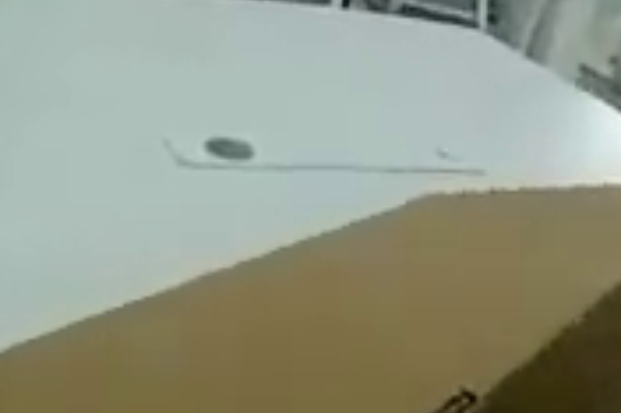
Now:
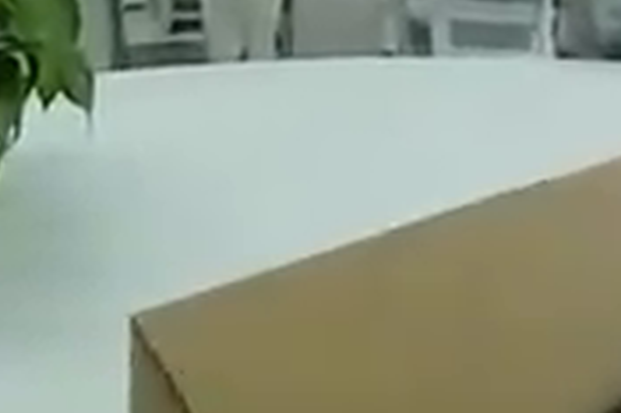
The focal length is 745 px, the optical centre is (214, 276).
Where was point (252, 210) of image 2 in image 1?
[5, 109]
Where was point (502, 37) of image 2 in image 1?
[292, 2]
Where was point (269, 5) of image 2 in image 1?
out of view
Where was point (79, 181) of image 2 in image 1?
out of view
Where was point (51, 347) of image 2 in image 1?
out of view
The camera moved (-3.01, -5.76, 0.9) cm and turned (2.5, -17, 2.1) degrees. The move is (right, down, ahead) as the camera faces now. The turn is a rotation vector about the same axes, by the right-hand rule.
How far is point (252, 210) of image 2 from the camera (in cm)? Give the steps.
Same point in image 1: (5, 109)
Lens distortion: too large to triangulate
Estimated depth ≈ 64.9 cm
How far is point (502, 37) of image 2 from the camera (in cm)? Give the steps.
Same point in image 1: (292, 2)
Lens distortion: too large to triangulate
Estimated depth ≈ 237.3 cm
